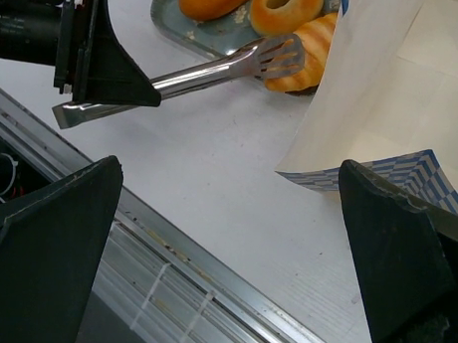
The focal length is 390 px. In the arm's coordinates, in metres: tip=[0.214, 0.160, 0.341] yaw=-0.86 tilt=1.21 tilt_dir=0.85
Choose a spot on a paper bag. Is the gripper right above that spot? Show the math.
Paper bag: at (447, 48)
Where the gripper would land: (335, 218)
Offset right in the image ≈ 0.140 m
Offset up in the image ≈ 0.188 m
Image right, in the arm's axes = (cos(yaw), sin(yaw)) = (cos(-0.86), sin(-0.86)) = (0.652, -0.758)
Image up, in the arm's axes = (-sin(yaw), cos(yaw)) = (0.758, 0.652)
Move = offset right × image right + offset up × image up = 0.140 × (0.652, -0.758) + 0.188 × (0.758, 0.652) = (0.234, 0.016) m
Goal = tip + move = (0.214, 0.160) + (0.234, 0.016) = (0.448, 0.176) m
Length of the move = √(0.234² + 0.016²) = 0.235 m
Lined up (within 0.02 m)? 0.235 ≥ 0.02, so no
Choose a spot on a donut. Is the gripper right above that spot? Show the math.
Donut: at (290, 1)
Where the gripper would land: (335, 218)
Offset right in the image ≈ -0.033 m
Offset up in the image ≈ 0.258 m
Image right, in the arm's axes = (cos(yaw), sin(yaw)) = (cos(-0.86), sin(-0.86)) = (0.652, -0.758)
Image up, in the arm's axes = (-sin(yaw), cos(yaw)) = (0.758, 0.652)
Move = offset right × image right + offset up × image up = -0.033 × (0.652, -0.758) + 0.258 × (0.758, 0.652) = (0.174, 0.193) m
Goal = tip + move = (0.214, 0.160) + (0.174, 0.193) = (0.388, 0.353) m
Length of the move = √(0.174² + 0.193²) = 0.260 m
Lined up (within 0.02 m)? 0.260 ≥ 0.02, so no
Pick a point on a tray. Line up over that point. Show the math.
Tray: at (217, 38)
Where the gripper would land: (335, 218)
Offset right in the image ≈ -0.148 m
Offset up in the image ≈ 0.248 m
Image right, in the arm's axes = (cos(yaw), sin(yaw)) = (cos(-0.86), sin(-0.86)) = (0.652, -0.758)
Image up, in the arm's axes = (-sin(yaw), cos(yaw)) = (0.758, 0.652)
Move = offset right × image right + offset up × image up = -0.148 × (0.652, -0.758) + 0.248 × (0.758, 0.652) = (0.091, 0.274) m
Goal = tip + move = (0.214, 0.160) + (0.091, 0.274) = (0.305, 0.434) m
Length of the move = √(0.091² + 0.274²) = 0.289 m
Lined up already (within 0.02 m)? 0.289 ≥ 0.02, so no
